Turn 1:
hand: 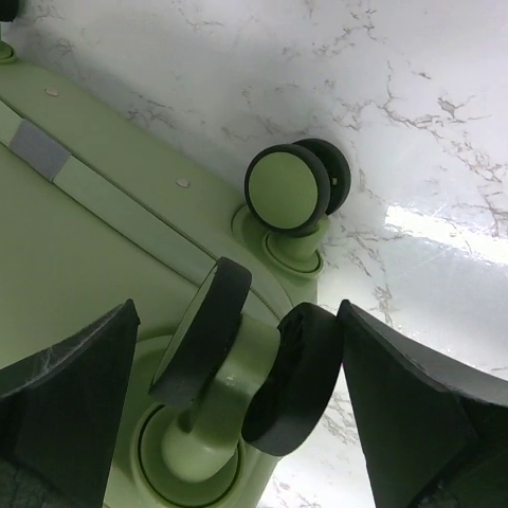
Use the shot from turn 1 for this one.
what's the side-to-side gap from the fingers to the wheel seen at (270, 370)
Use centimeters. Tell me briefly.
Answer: 1.1 cm right.
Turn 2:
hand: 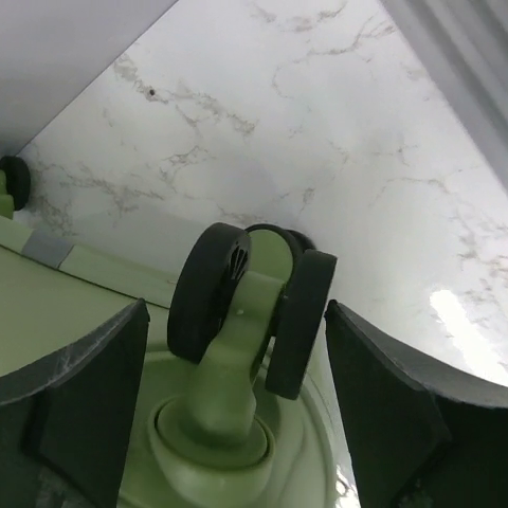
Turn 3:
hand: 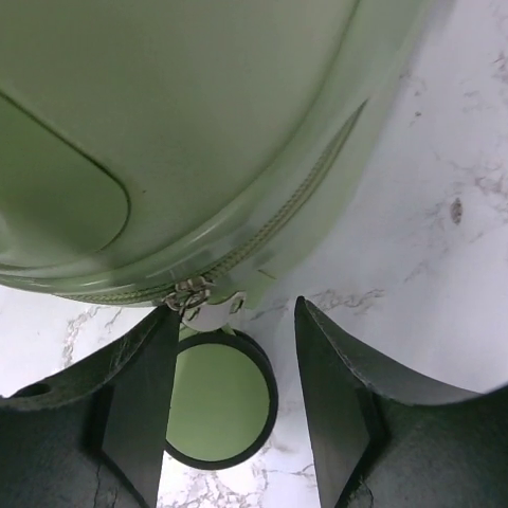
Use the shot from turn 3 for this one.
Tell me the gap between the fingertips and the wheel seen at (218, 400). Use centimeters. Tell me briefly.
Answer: Close to 4.2 cm.
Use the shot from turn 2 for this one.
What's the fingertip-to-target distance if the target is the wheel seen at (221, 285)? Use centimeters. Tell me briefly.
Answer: About 1.4 cm from the wheel seen at (221, 285).
